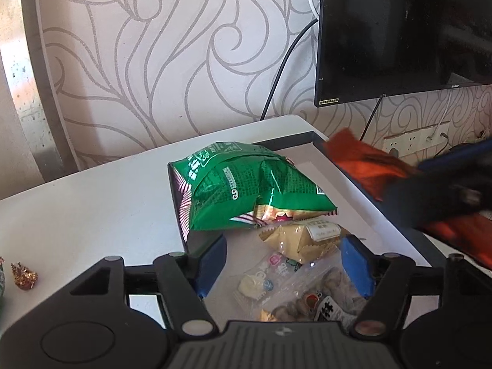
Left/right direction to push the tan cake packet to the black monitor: right.
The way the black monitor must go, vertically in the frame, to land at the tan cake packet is down.
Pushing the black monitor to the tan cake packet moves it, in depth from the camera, closer
